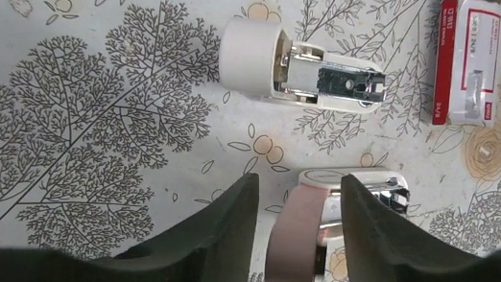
* **remaining fingertip advance to the white stapler at column 304, row 74:** 4 cm
